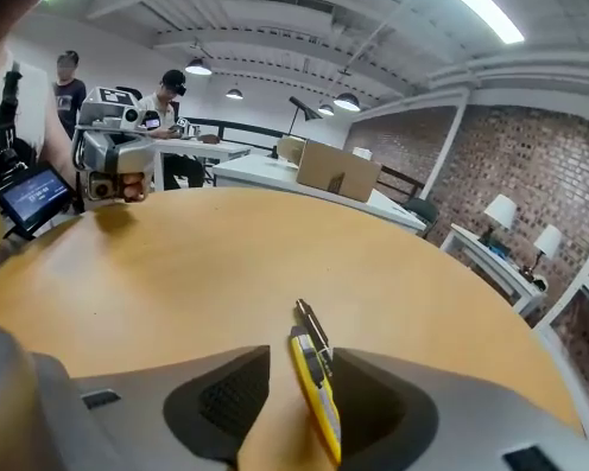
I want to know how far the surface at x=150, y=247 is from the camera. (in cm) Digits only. 18.3
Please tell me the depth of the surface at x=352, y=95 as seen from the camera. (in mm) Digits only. 2653
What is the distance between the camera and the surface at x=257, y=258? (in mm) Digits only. 217
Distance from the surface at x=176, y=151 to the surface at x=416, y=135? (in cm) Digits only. 340.7
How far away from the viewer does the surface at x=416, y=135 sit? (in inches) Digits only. 99.4
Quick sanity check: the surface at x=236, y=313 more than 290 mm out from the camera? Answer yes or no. no
